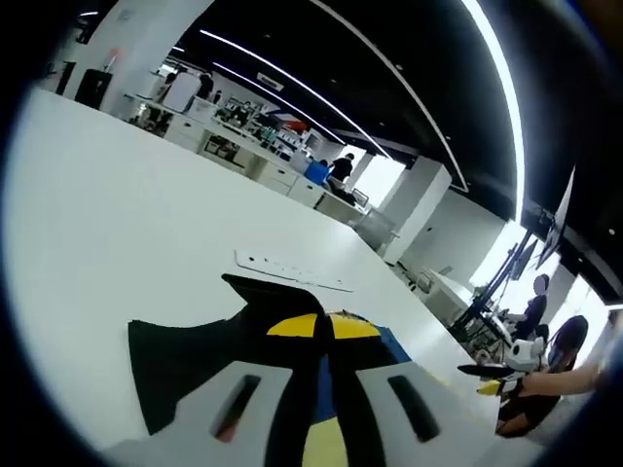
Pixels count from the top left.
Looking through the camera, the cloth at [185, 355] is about 13.4cm away.
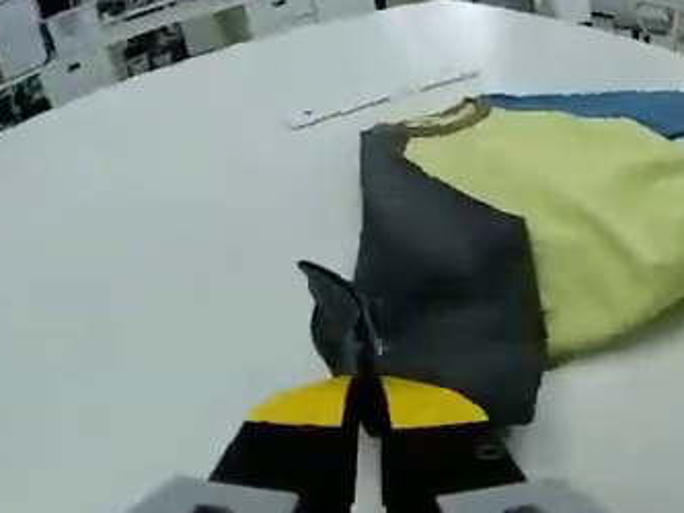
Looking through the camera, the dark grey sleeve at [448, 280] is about 24.5cm away.
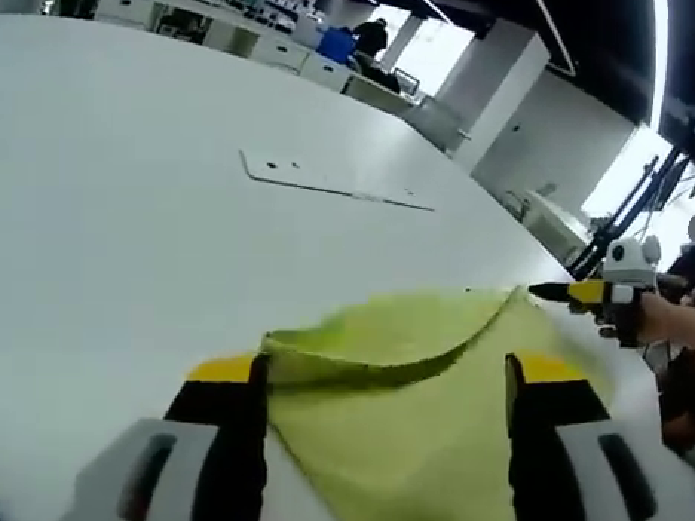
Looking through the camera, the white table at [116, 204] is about 16.9cm away.
